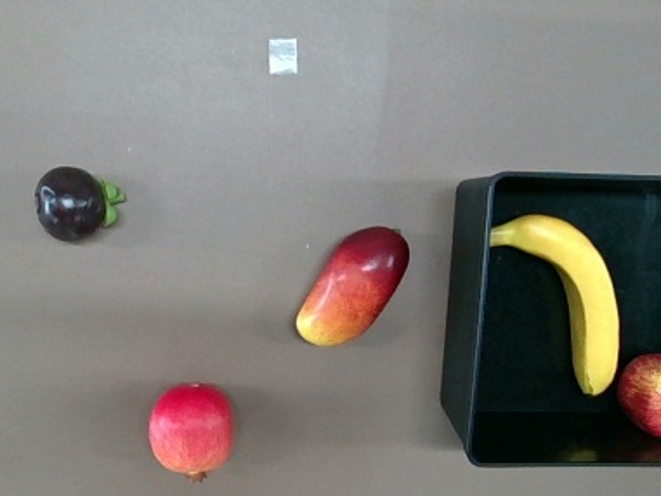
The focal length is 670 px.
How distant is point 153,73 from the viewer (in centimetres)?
57.4

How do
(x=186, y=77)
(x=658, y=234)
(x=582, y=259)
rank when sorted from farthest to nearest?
(x=658, y=234) → (x=582, y=259) → (x=186, y=77)

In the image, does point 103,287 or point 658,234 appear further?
point 658,234

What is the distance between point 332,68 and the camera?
59.9cm

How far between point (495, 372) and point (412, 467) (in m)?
0.122

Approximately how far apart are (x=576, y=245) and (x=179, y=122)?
0.364 m

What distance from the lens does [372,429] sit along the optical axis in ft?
2.127

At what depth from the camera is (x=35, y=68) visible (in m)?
0.557

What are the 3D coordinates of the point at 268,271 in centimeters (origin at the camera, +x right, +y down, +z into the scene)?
(-5.8, 2.2, 61.2)

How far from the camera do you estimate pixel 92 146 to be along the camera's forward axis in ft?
1.881

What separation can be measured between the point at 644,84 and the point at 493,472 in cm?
39.0

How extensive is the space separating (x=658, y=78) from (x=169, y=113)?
44.2 centimetres

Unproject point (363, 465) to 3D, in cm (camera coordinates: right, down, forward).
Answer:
(3.1, 21.1, 65.2)

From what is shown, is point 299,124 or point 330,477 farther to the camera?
point 330,477

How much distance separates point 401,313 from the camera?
0.639m

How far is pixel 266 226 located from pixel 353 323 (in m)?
0.117

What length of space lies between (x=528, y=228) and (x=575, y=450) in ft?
0.639

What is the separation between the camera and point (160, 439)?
55.8 cm

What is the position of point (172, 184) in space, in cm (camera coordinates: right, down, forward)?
(-14.1, -5.6, 58.9)

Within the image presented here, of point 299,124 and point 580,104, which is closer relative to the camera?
point 299,124

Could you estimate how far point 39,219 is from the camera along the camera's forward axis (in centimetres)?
53.6

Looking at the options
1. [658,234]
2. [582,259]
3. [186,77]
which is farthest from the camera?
[658,234]

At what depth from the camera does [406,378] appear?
648mm
